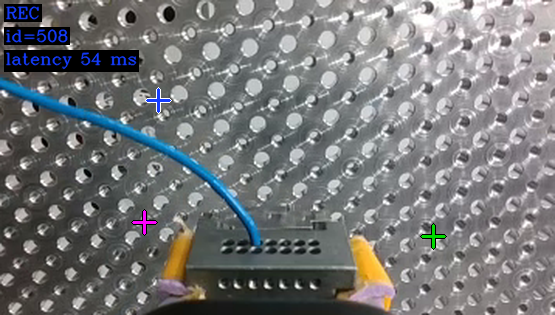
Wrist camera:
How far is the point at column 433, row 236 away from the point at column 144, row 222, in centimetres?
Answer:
16.4 centimetres
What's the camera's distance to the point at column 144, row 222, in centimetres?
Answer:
26.0 centimetres
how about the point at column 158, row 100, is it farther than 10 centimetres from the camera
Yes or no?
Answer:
yes
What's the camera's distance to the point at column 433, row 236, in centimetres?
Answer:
26.6 centimetres
